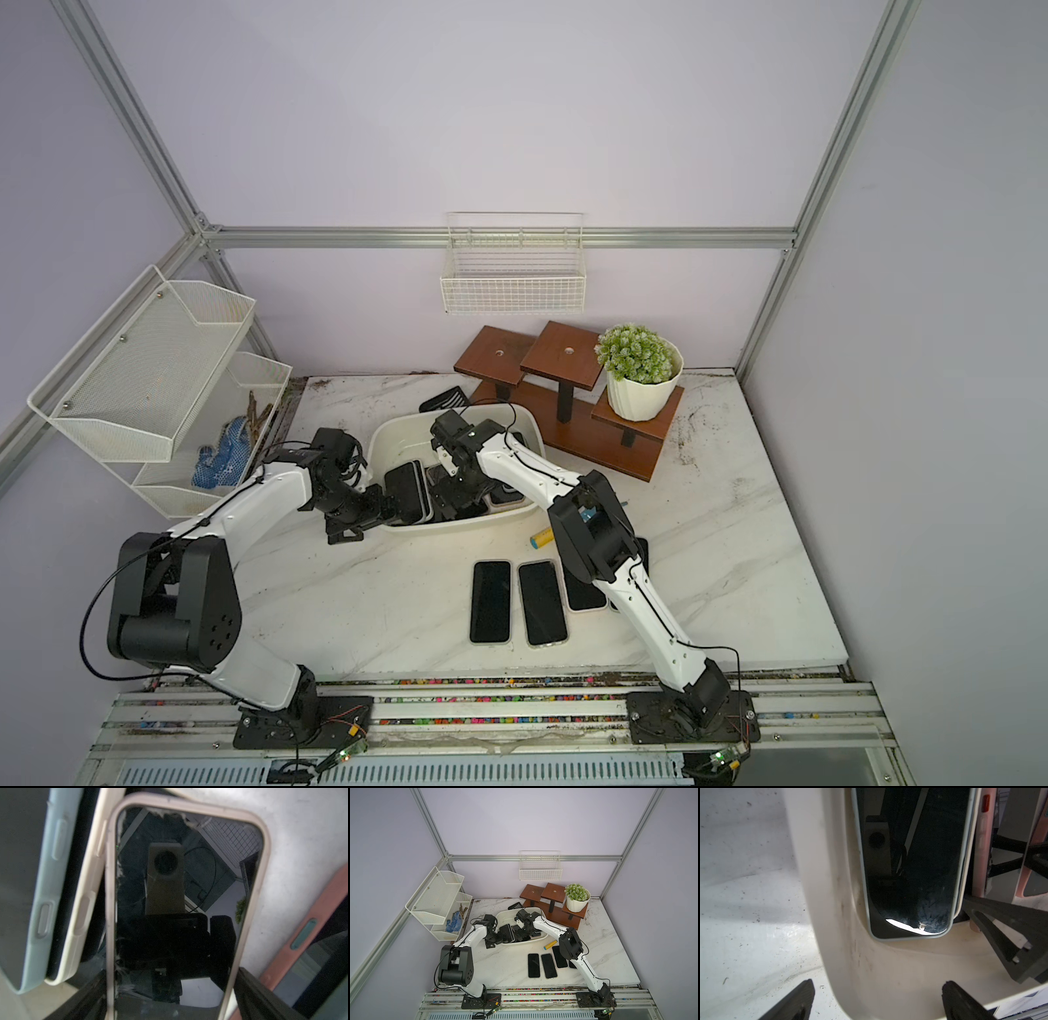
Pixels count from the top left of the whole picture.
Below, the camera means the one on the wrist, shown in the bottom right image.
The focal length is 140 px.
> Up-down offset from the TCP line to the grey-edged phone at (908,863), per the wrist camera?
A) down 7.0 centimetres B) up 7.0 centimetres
B
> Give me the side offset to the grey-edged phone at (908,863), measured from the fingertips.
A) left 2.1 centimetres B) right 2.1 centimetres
B
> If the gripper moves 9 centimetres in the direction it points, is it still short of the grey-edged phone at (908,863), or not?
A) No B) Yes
A
